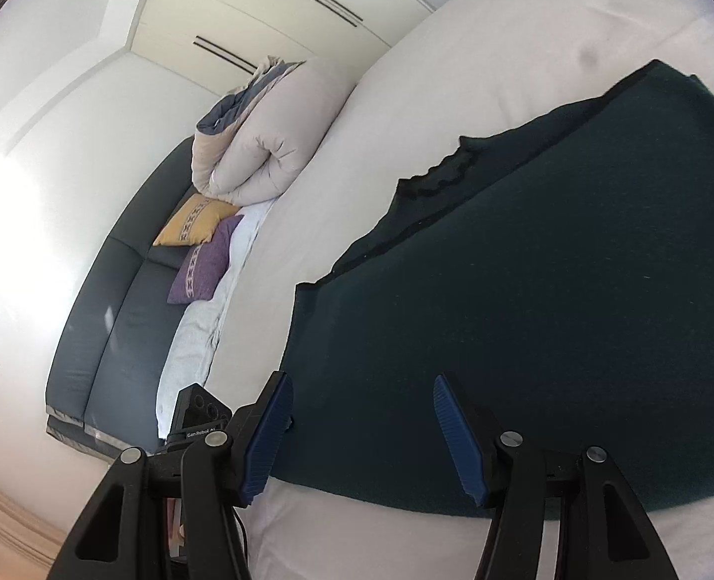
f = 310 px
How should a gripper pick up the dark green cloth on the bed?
Pinch an edge and lift gently

distance from the spot at pixel x=178, y=359 to the rolled duvet at pixel x=266, y=138?
1.00 m

Can you tell how far the purple cushion at pixel x=203, y=267 is from the camera?
1.40 m

how far is the spot at pixel x=596, y=476 from the purple cushion at pixel x=203, y=267 in real life
1.58 m

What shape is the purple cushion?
Roughly square

How far from the camera would you say the dark headboard at pixel x=116, y=317 is?
1.44 m

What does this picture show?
A two-fingered gripper with blue pads is over a bed where a dark green cloth is spread out, with cushions and a bundled duvet near a dark headboard.

